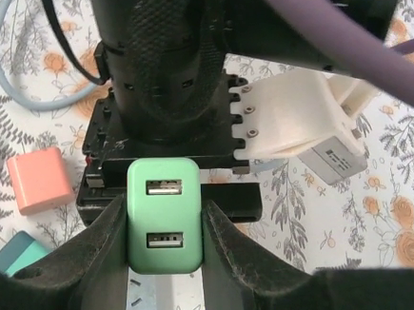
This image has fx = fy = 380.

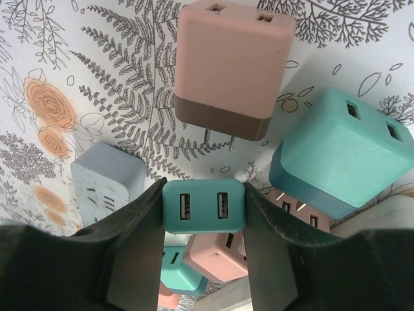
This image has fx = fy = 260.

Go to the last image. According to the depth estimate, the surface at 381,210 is 13 cm from the camera.
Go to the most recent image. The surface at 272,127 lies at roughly 13 cm from the camera.
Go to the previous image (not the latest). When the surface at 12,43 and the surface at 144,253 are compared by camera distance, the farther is the surface at 12,43.
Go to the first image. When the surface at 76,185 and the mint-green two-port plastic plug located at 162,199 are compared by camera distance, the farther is the surface at 76,185.
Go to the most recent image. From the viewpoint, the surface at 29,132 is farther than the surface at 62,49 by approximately 6 cm.
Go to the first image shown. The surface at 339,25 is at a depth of 7 cm.
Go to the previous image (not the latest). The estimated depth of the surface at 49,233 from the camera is 29 cm.
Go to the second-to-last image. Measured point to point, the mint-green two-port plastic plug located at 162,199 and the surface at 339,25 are 8 cm apart.
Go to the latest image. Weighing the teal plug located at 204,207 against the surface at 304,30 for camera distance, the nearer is the surface at 304,30.
